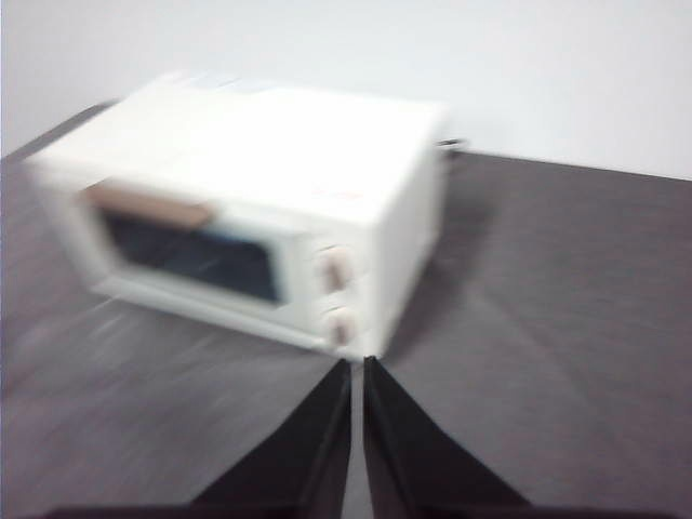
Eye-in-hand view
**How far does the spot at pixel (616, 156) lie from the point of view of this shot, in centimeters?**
about 73.5 centimeters

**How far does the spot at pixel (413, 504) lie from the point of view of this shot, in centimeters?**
about 6.6 centimeters

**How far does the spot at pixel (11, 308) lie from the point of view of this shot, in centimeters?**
about 60.7 centimeters

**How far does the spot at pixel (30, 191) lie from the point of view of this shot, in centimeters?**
about 80.6 centimeters

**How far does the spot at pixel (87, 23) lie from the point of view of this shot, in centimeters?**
about 87.0 centimeters

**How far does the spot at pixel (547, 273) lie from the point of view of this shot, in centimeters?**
about 59.9 centimeters

